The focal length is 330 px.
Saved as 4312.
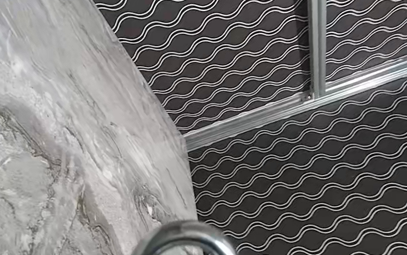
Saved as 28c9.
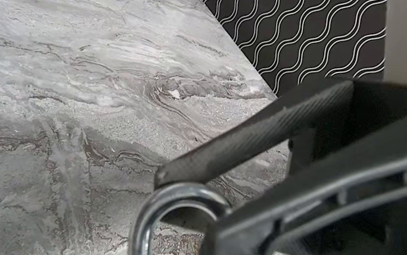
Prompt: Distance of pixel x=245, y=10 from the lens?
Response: 0.828 meters

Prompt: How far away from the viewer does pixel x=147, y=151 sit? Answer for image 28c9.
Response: 0.415 meters

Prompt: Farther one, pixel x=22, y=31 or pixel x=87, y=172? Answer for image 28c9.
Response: pixel x=22, y=31

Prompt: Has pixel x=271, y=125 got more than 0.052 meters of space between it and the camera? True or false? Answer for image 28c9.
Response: true

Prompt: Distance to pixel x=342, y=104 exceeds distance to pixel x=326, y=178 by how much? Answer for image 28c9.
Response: 0.050 meters

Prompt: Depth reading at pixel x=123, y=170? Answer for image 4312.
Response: 0.490 meters

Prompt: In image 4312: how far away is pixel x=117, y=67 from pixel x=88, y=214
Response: 0.307 meters

